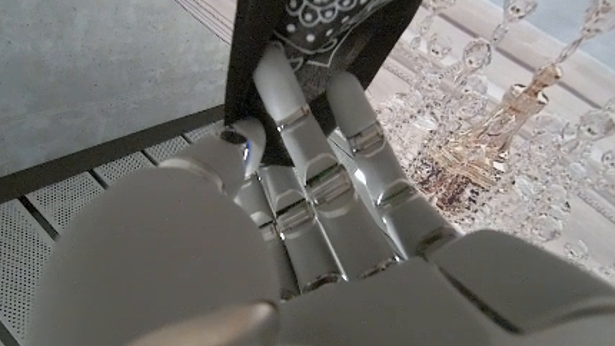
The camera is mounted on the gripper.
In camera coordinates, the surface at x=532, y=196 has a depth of 0.321 metres.
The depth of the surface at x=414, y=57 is 0.322 metres.
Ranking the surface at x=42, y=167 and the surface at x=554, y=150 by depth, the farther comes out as the surface at x=42, y=167.
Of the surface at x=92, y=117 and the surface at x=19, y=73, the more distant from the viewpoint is the surface at x=92, y=117.
